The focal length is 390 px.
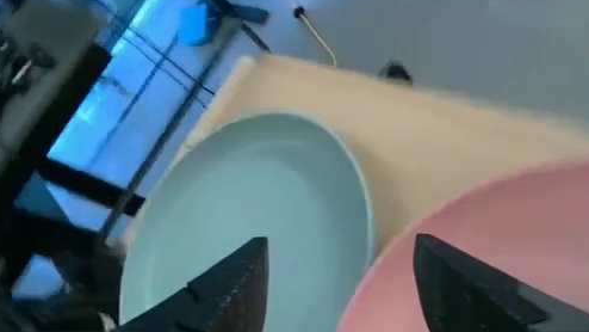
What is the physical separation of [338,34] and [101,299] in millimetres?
1583

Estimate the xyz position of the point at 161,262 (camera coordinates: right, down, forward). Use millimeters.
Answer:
(-95, 69, 276)

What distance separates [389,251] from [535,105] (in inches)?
48.79

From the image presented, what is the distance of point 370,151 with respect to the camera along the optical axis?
21.9 centimetres

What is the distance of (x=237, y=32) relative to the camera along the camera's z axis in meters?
2.260

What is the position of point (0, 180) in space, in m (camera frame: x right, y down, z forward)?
(-0.448, 0.023, 0.596)

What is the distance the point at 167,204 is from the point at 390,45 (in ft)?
4.830

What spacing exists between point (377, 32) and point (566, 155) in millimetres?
1601

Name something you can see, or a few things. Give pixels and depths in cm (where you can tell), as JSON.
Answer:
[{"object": "pale teal plate", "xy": [250, 233]}, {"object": "pink plate", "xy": [537, 268], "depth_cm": 14.0}]

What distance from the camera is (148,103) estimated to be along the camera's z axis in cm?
252.2

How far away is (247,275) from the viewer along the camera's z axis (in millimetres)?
78

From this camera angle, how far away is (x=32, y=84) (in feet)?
2.060

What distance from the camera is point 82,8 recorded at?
656 mm

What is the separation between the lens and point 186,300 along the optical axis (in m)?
0.068

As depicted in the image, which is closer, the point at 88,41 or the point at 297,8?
the point at 88,41

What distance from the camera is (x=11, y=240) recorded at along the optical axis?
0.646 metres

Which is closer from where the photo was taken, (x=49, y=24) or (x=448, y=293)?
(x=448, y=293)

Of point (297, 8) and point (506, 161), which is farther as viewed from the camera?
point (297, 8)
